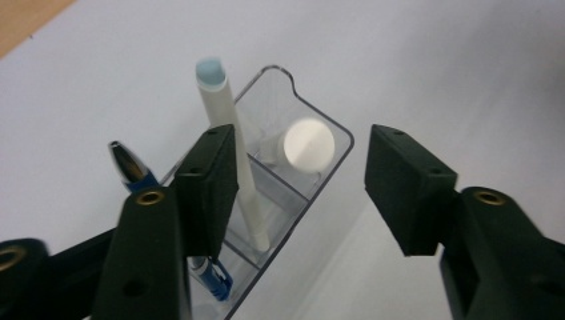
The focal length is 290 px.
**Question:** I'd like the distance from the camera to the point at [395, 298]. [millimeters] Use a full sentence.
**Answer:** Relative to the camera, the point at [395, 298] sits at a depth of 217 mm.

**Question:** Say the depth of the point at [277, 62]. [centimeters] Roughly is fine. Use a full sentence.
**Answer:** From where the picture was taken, the point at [277, 62] is about 27 cm away.

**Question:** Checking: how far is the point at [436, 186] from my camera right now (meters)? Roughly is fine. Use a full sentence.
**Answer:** The z-distance from the camera to the point at [436, 186] is 0.08 m.

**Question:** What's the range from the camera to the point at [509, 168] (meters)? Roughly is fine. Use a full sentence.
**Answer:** The camera sees the point at [509, 168] at a depth of 0.25 m.

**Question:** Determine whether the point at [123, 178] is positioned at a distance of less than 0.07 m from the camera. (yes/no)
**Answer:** No

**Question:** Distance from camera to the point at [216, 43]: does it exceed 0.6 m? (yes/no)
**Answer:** No

